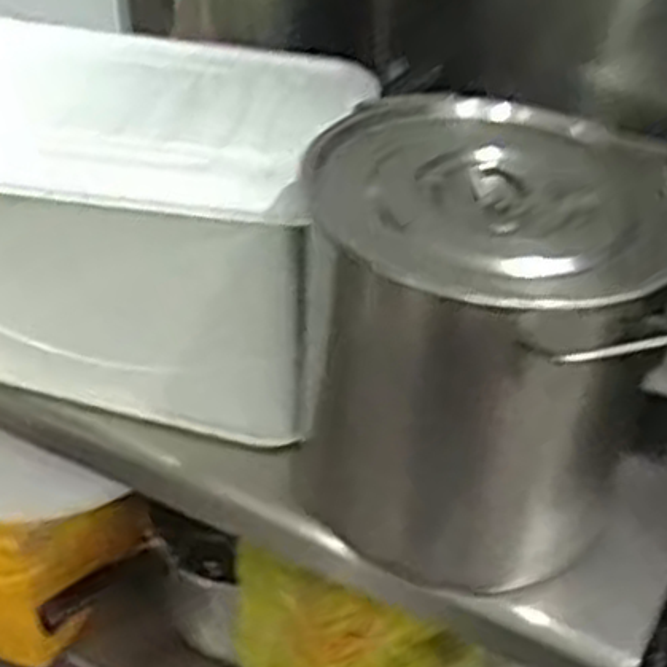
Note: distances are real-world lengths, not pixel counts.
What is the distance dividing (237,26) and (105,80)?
269mm

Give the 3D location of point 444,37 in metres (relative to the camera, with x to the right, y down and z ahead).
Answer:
(0.156, -0.409, 1.684)

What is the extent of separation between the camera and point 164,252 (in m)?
1.055

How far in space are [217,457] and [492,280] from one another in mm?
368

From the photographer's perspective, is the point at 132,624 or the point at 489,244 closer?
the point at 489,244

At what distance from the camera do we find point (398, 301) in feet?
2.768

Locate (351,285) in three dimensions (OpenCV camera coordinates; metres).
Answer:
(0.013, -0.034, 0.878)

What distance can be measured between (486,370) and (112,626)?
78.8cm

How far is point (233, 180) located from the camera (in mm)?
998

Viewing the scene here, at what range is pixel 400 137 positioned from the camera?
35.58 inches

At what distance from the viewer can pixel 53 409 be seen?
3.791 ft

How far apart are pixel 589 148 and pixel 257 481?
41.6 cm

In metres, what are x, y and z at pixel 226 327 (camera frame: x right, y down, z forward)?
(-0.093, -0.005, 1.057)

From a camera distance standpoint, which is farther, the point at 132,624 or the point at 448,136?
the point at 132,624

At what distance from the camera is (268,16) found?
1.360 m

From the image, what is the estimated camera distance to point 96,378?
1123 mm

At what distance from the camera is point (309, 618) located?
4.076 ft

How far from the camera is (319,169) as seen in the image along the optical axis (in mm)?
885

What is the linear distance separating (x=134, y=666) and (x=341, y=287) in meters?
0.734

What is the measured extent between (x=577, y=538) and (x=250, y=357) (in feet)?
1.073
